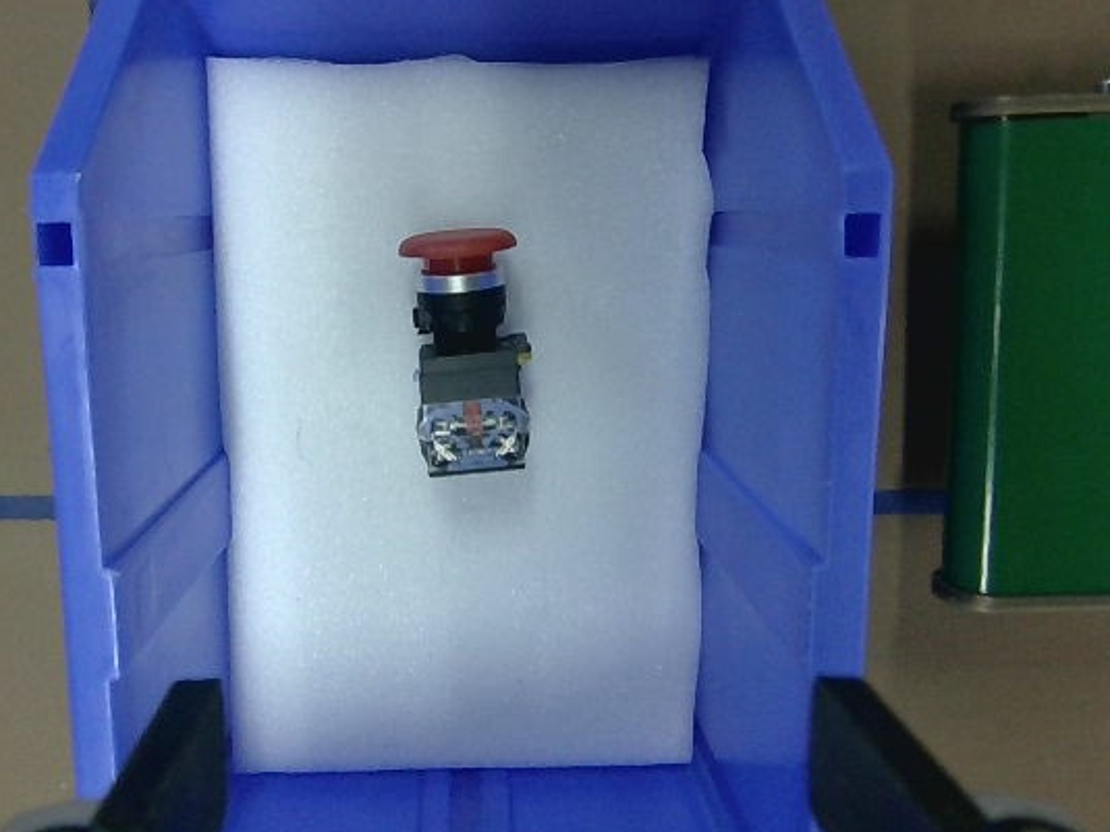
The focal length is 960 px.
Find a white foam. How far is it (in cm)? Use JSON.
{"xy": [490, 619], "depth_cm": 35.1}
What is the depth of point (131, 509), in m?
0.259
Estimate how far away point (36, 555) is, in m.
0.382
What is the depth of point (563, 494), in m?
0.344
